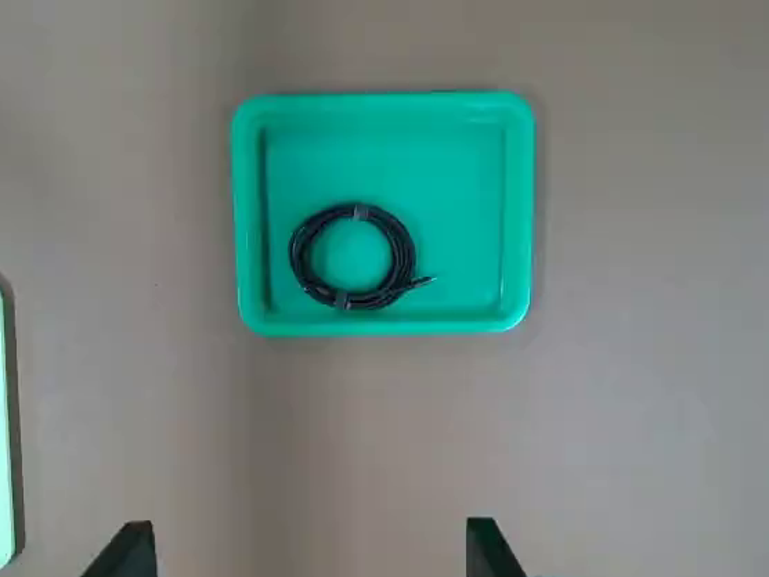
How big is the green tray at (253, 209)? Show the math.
True size ≈ 34.0 cm
Edge pixels: (235, 216), (535, 212)
Apparent size = sqrt((535 - 235)^2 + (216 - 212)^2) = 300 px
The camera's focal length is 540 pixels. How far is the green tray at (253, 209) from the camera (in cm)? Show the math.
Depth = focal length * true size / apparent size = 540 * 34.0 / 300 = 61.2 cm
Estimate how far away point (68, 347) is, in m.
0.650
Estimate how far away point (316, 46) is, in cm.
59.8
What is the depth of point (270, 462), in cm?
66.9
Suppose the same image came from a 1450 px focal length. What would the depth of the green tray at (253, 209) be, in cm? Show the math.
Depth = focal length * true size / apparent size = 1450 * 34.0 / 300 = 164.3 cm
